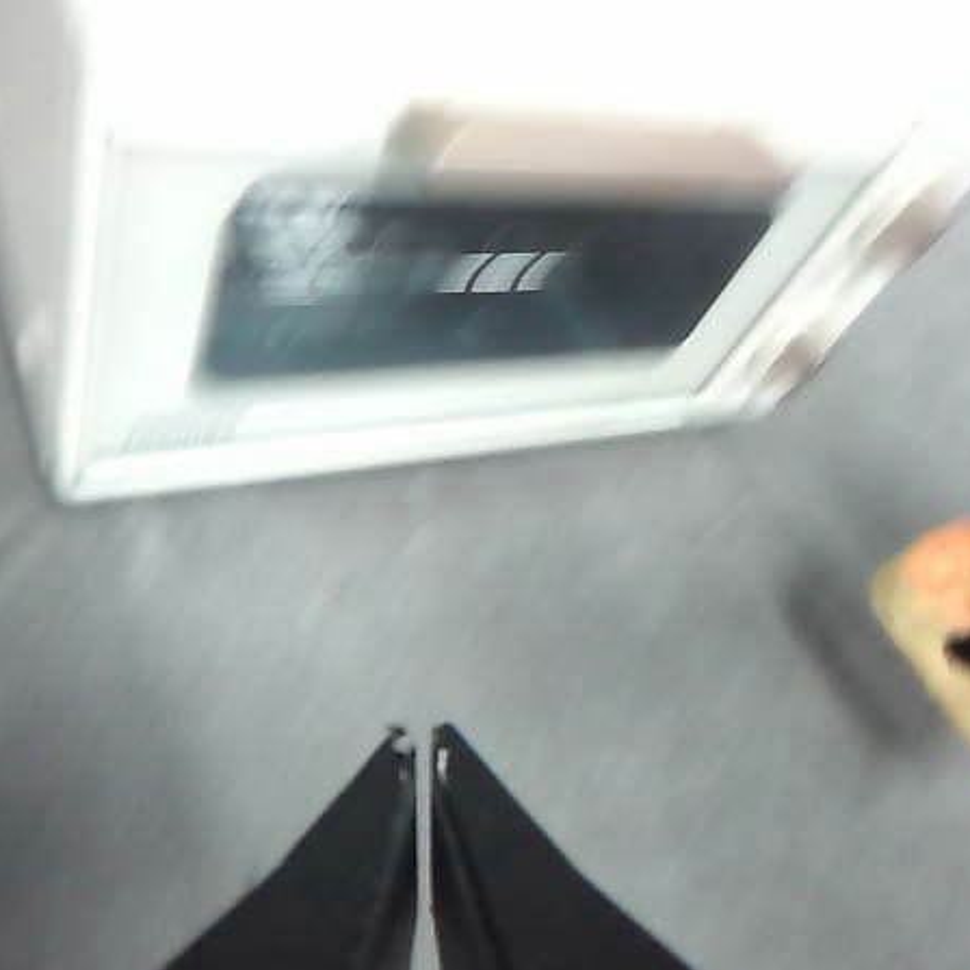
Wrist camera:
### What left-right shift would put the TCP in line with the bread at pixel (938,628)? In inches, please.
7.9 inches right

### Would a 5 inches advance of the TCP along its approach vector fall short of the bread at pixel (938,628)? Answer yes or no.
Yes

